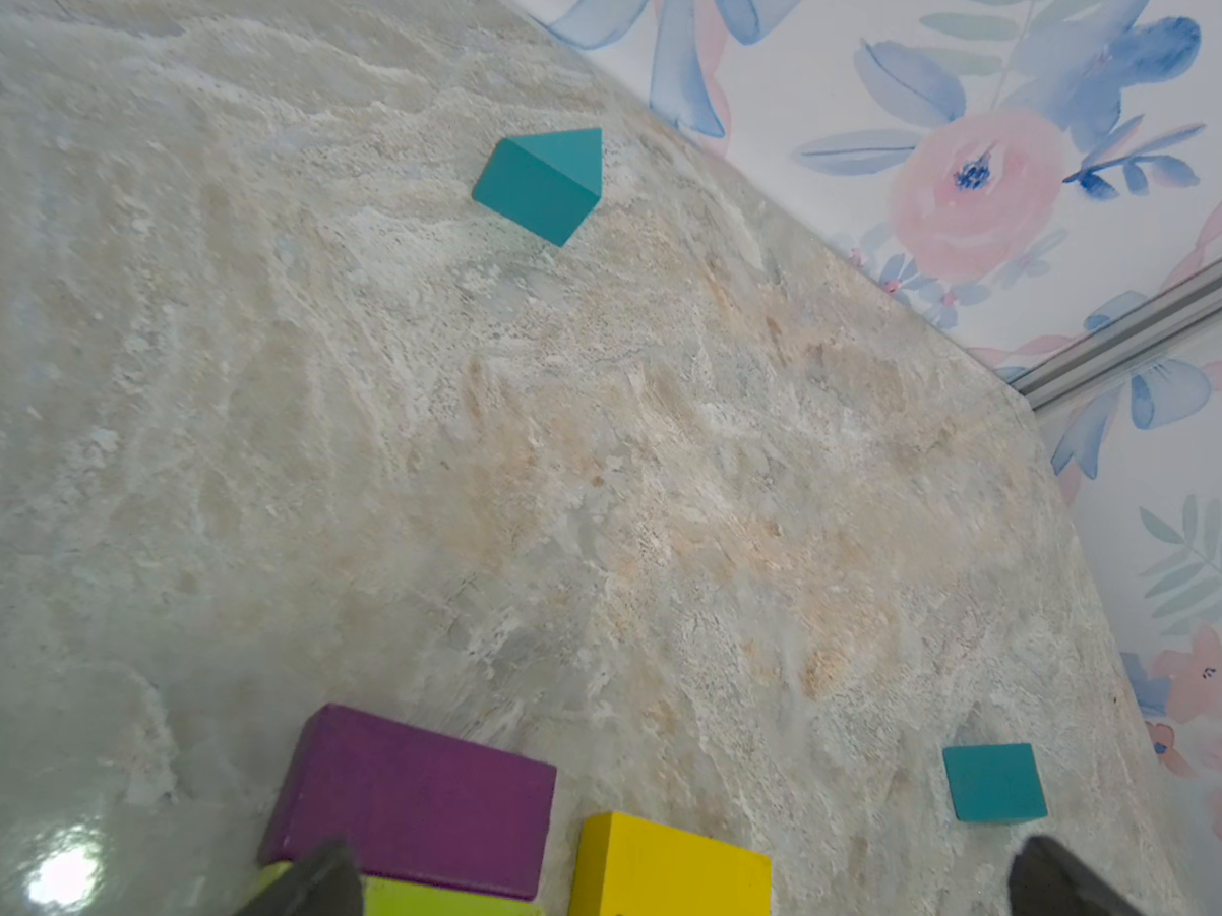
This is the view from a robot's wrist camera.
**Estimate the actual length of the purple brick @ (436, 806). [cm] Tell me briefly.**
Lengthwise, the purple brick @ (436, 806) comes in at around 6.0 centimetres.

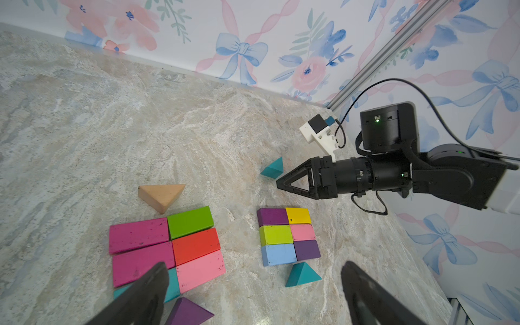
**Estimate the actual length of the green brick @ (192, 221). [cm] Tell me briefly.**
Lengthwise, the green brick @ (192, 221) comes in at around 5.8 centimetres.

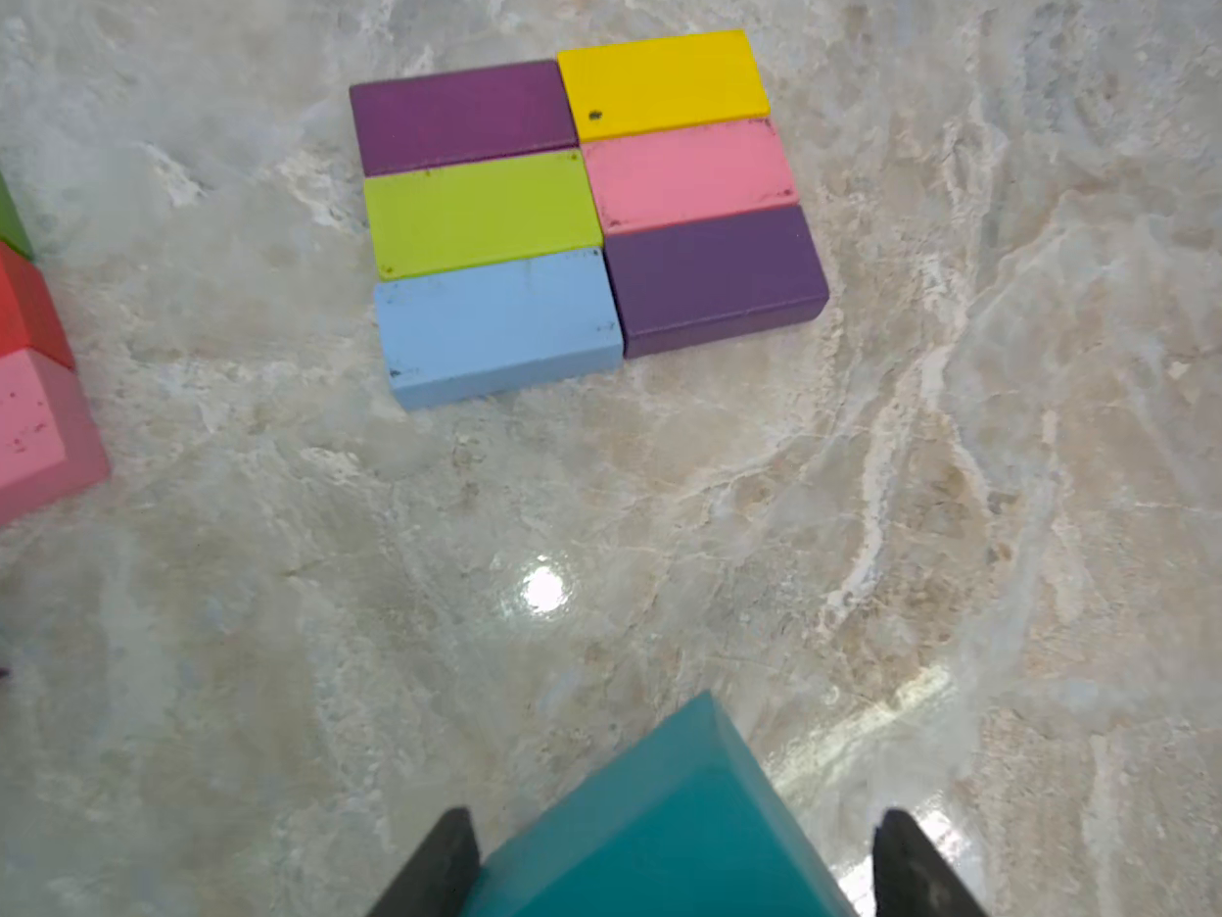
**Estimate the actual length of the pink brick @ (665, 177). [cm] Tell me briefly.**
Lengthwise, the pink brick @ (665, 177) comes in at around 5.9 centimetres.

